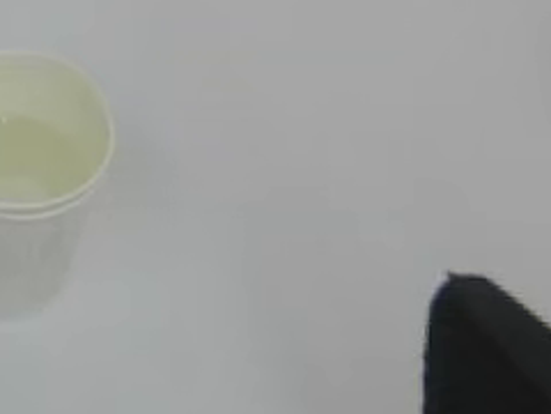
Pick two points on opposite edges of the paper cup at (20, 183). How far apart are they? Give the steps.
Actual size ~ 9.9 cm
Opposite edges: (20, 54), (20, 311)
Size in pixels = 311 - 54 = 257 px
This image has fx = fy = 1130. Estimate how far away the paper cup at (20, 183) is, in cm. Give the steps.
Depth = focal length * actual size / size in pixels = 1130 * 9.9 / 257 = 43.5 cm
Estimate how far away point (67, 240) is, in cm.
41.2
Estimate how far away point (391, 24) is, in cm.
60.2
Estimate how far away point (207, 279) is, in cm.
46.9
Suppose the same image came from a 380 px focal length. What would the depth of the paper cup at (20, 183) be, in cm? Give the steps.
Depth = focal length * actual size / size in pixels = 380 * 9.9 / 257 = 14.6 cm
